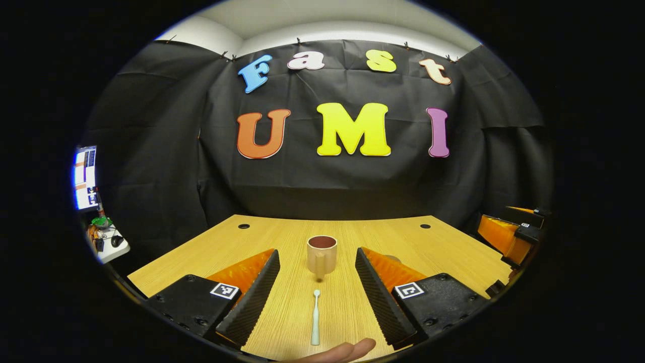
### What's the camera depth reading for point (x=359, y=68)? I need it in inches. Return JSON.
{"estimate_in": 25.4}

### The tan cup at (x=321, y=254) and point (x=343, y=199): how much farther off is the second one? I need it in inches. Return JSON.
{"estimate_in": 15.6}

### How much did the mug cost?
I can't tell the mug's price from this photo.

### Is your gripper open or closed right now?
My gripper is open, with a wide gap between its two jaws.

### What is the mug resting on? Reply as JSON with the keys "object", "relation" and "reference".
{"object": "mug", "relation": "on", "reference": "wooden table"}

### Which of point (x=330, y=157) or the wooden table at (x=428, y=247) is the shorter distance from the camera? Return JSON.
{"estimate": "wooden table at (x=428, y=247)"}

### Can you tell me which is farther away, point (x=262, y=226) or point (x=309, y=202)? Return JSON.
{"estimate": "point (x=309, y=202)"}

